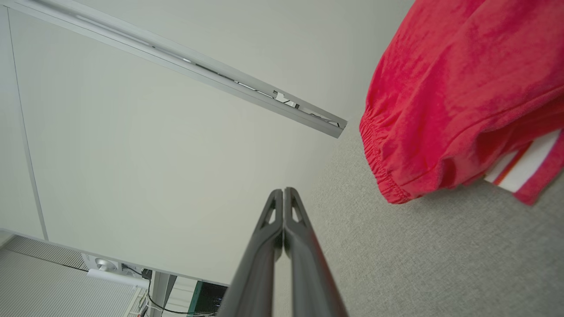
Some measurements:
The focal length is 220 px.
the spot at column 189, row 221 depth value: 851 millimetres
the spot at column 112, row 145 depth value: 710 millimetres
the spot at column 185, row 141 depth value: 701 millimetres
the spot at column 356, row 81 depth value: 613 millimetres
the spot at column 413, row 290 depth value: 164 millimetres
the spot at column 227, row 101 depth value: 643 millimetres
